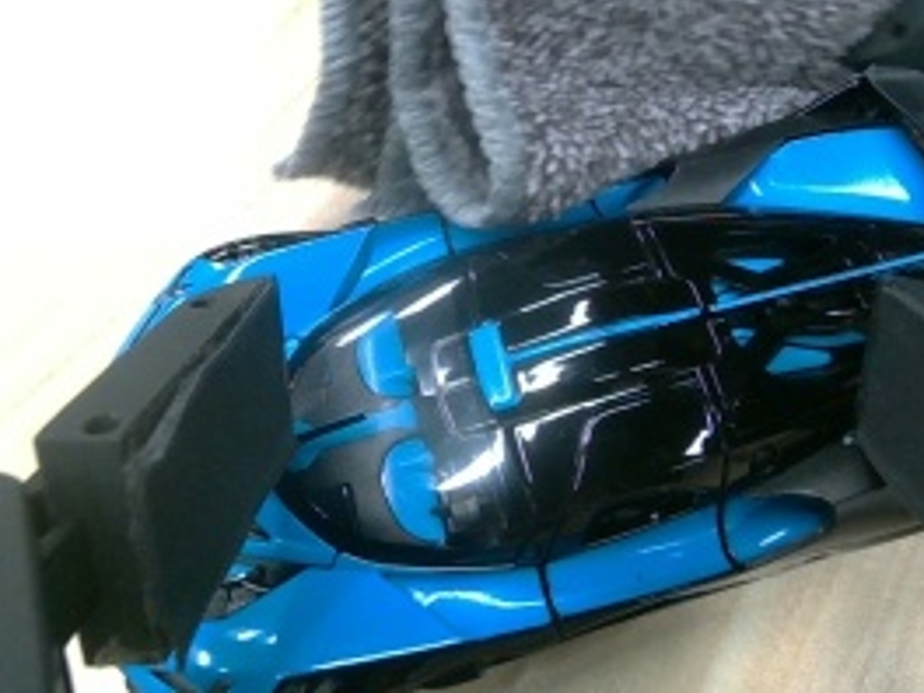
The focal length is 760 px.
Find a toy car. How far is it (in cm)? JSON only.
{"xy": [575, 376], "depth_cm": 9.7}
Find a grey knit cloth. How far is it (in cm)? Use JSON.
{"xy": [593, 8], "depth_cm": 11.6}
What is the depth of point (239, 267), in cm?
10.9
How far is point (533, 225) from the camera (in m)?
0.117
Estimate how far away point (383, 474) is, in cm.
10.0
